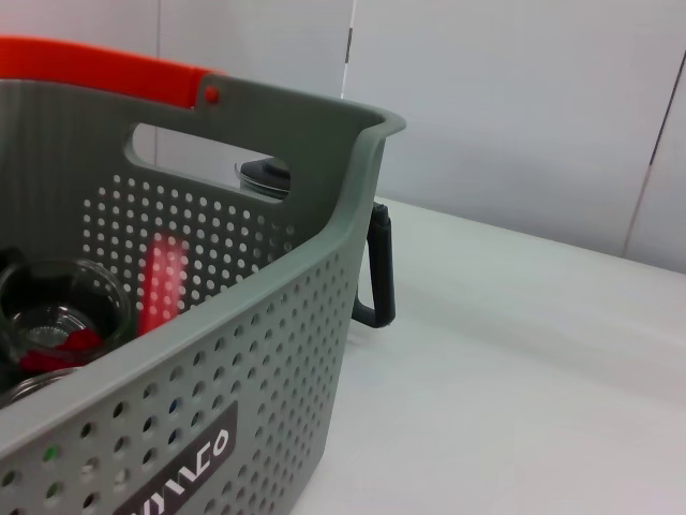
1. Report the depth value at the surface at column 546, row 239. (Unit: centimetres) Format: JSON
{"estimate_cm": 81}
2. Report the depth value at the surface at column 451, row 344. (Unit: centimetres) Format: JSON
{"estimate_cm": 52}
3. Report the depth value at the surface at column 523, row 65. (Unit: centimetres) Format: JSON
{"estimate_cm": 78}
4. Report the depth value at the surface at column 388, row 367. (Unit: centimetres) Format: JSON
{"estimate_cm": 48}
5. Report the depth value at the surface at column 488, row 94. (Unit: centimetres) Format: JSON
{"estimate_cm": 81}
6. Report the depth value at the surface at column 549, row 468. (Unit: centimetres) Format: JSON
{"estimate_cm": 40}
